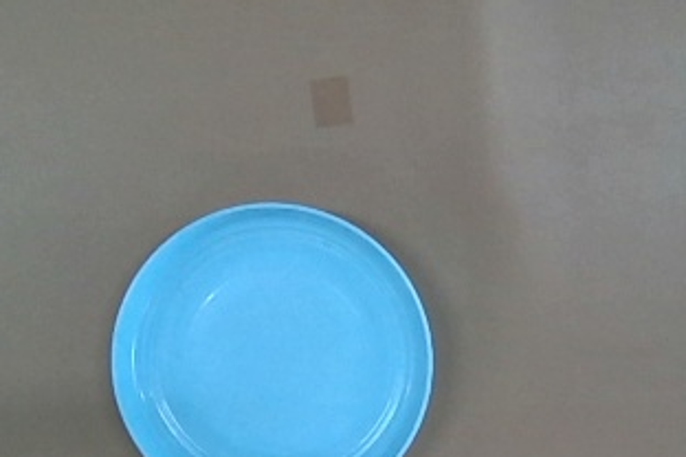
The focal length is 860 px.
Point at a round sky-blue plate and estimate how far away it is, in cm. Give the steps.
Location: (273, 363)
Edges: (111, 361), (434, 361)
Apparent size = 434 - 111 = 323 px
Physical size ≈ 19.9 cm
Distance = focal length * physical size / apparent size = 860 * 19.9 / 323 = 53.0 cm
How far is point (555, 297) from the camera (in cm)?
55.3
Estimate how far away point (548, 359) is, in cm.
55.6
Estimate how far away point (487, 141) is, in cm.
54.3
